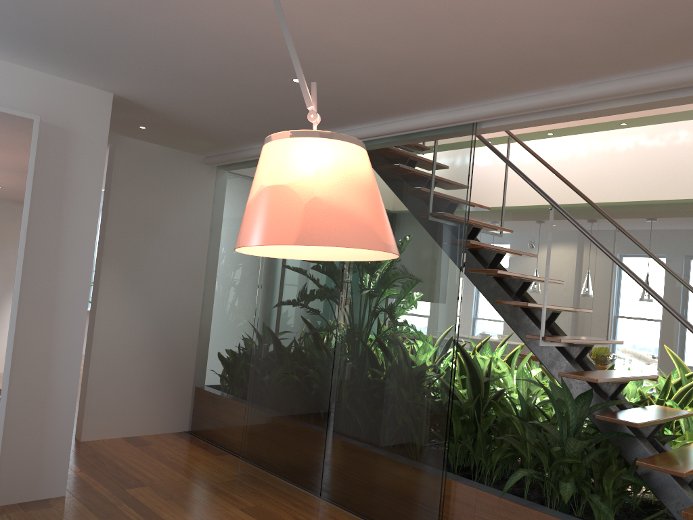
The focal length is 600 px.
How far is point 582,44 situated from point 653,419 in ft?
5.81

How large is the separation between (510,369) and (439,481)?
194 centimetres

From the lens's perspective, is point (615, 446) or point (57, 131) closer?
point (615, 446)

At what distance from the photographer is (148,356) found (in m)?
4.86

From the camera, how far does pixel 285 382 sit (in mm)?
4164

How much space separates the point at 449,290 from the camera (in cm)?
323

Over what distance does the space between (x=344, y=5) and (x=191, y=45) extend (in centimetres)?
86

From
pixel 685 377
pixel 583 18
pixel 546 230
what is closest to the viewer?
pixel 583 18

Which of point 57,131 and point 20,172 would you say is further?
point 57,131

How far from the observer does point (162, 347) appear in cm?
493

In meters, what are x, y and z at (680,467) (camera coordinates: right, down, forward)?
(1.47, 0.91, 2.64)

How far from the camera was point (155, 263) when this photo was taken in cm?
488

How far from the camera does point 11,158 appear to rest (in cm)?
310

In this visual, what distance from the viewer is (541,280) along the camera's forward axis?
3.65 m

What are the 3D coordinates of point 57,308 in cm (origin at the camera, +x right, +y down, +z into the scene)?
(-162, 27, 337)

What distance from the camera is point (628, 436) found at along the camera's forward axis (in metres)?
2.91

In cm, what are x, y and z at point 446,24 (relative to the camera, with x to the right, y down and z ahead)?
(38, -88, 224)

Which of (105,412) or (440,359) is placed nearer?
(440,359)

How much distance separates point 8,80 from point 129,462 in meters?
2.55

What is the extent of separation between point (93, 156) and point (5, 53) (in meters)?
0.68

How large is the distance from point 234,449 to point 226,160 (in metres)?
2.28

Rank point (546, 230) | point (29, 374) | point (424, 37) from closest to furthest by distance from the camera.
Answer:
1. point (424, 37)
2. point (29, 374)
3. point (546, 230)

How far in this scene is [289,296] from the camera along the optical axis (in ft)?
13.9
